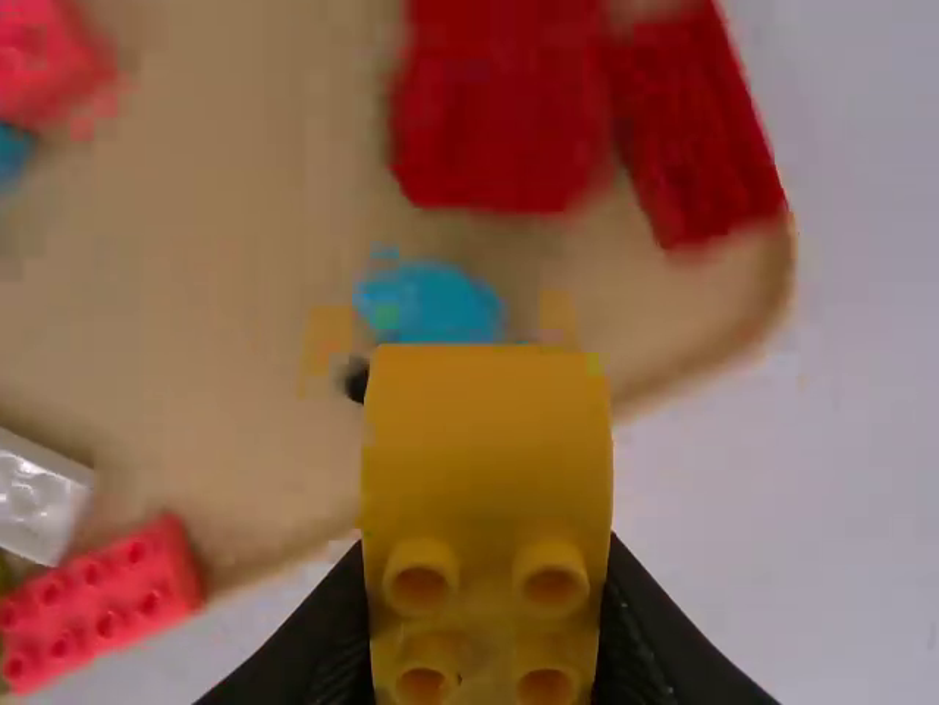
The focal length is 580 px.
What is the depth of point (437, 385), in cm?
7.8
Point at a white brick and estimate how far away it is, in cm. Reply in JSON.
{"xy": [33, 500], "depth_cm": 17.4}
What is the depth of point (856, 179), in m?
0.184
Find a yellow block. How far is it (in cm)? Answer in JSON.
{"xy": [487, 457], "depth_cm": 7.2}
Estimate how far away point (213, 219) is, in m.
0.176
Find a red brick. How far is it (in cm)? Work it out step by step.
Pixel: (112, 601)
Endpoints: (73, 559), (116, 649)
Apparent size = √((116 - 73)² + (649 - 559)²) = 100 px
True size ≈ 3.2 cm
Distance = focal length × true size / apparent size = 580 × 3.2 / 100 = 18.6 cm
